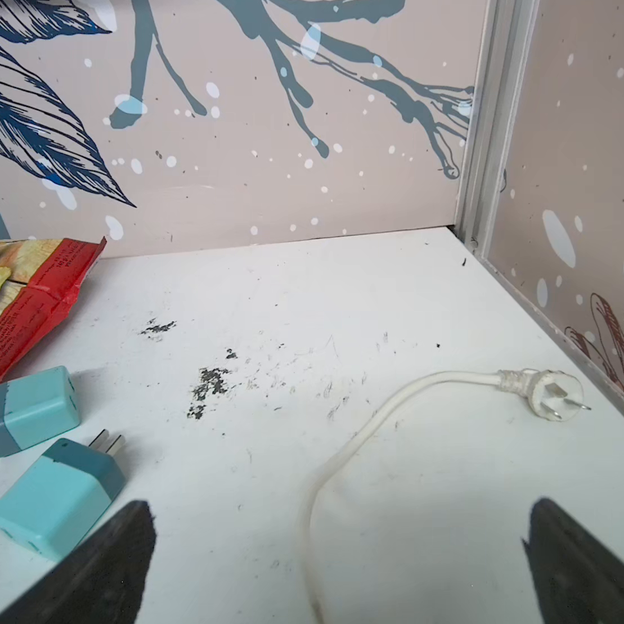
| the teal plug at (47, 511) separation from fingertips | 18 centimetres |
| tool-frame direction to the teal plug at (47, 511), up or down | down |
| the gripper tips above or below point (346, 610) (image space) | above |
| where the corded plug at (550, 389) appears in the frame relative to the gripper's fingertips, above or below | above |
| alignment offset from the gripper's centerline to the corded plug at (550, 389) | 14 centimetres right / 8 centimetres down |
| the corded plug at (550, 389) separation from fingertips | 21 centimetres |
